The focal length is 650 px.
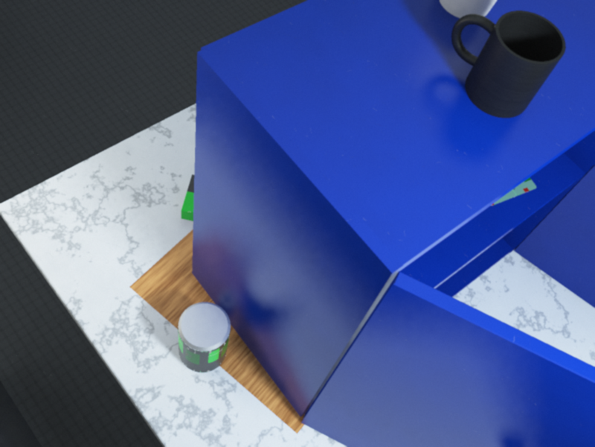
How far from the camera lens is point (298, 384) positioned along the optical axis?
0.92 meters

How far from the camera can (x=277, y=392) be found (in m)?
1.01

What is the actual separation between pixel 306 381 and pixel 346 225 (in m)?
0.37

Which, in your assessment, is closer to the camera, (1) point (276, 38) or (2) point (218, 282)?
(1) point (276, 38)

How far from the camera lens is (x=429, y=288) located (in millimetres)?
553

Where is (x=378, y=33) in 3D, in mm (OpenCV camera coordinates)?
(87, -203, 698)

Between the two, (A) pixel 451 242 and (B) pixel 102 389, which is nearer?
(A) pixel 451 242

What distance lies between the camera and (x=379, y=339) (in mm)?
645

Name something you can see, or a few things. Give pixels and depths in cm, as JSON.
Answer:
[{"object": "can", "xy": [203, 337], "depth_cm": 91.7}, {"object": "mug", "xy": [502, 69], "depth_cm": 61.6}]

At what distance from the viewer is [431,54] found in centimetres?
69.4

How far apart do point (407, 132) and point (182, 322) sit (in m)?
0.46

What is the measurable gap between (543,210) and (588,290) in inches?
7.31

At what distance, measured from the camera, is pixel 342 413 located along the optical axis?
86.9cm

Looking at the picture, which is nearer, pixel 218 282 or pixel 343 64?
pixel 343 64

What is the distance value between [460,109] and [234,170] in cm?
24.9

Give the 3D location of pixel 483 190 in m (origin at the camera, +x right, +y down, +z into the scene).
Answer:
(0.176, -0.031, 0.614)

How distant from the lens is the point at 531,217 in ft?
3.64

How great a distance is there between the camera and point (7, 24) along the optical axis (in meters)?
2.15
